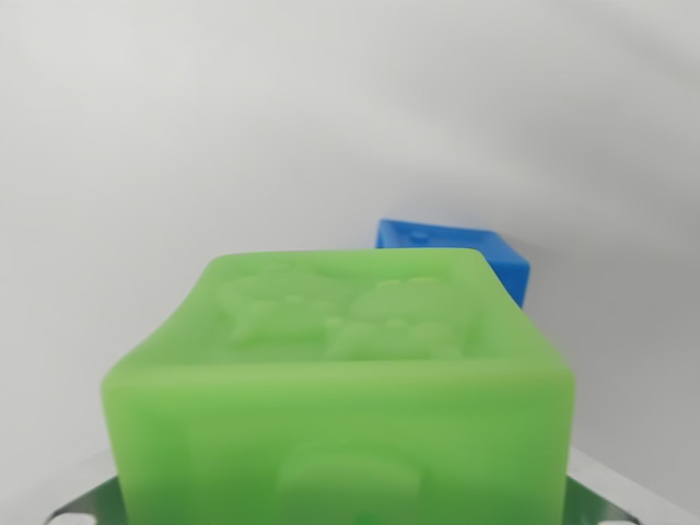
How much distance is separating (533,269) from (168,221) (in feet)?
0.55

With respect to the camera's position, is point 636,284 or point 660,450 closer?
point 636,284

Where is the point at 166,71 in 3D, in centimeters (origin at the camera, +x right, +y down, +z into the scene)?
(-8.0, -8.0, 23.2)

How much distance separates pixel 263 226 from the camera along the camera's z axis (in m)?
0.25

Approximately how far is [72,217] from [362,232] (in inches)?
5.10

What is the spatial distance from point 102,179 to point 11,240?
52mm

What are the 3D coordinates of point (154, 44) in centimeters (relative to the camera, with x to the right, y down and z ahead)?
(-8.4, -9.1, 23.0)

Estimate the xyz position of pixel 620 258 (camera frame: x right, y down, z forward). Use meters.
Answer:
(0.121, -0.003, 0.257)

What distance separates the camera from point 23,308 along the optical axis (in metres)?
0.26

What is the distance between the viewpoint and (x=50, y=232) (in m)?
0.25

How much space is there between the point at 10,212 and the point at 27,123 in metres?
0.04

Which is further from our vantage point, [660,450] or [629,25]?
[660,450]

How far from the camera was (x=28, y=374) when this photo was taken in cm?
27.0

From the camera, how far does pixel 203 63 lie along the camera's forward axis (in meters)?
0.23

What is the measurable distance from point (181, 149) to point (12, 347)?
128 mm

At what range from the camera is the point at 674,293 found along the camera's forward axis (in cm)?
26.1

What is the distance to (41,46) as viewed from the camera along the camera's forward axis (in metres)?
0.23

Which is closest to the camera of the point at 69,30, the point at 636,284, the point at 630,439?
the point at 69,30

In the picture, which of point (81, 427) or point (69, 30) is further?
point (81, 427)

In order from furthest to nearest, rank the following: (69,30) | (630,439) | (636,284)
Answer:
1. (630,439)
2. (636,284)
3. (69,30)

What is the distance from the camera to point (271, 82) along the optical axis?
0.768 feet

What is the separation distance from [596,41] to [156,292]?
221 millimetres

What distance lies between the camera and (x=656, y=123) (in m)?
0.24
